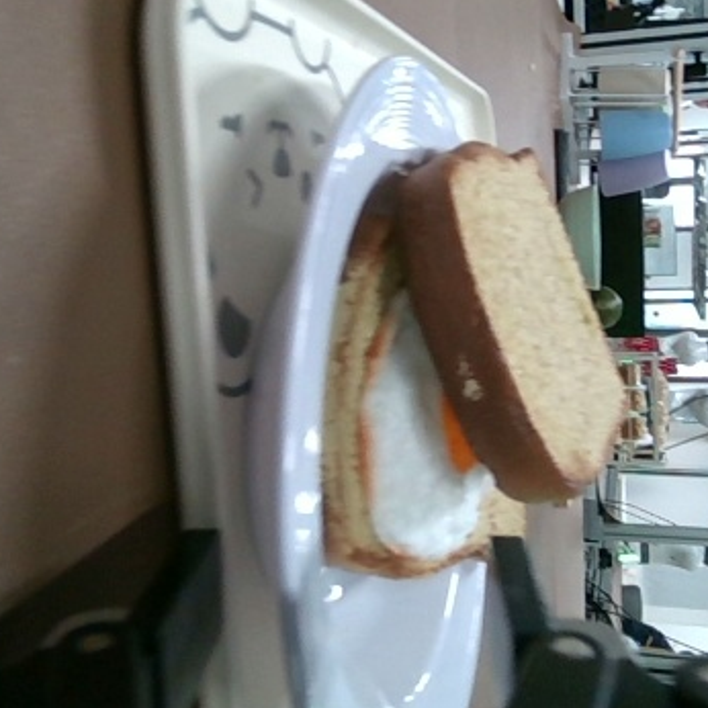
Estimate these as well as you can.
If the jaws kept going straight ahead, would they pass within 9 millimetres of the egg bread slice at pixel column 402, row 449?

No.

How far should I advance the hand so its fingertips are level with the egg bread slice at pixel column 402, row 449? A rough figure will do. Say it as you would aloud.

Fifty-seven millimetres.

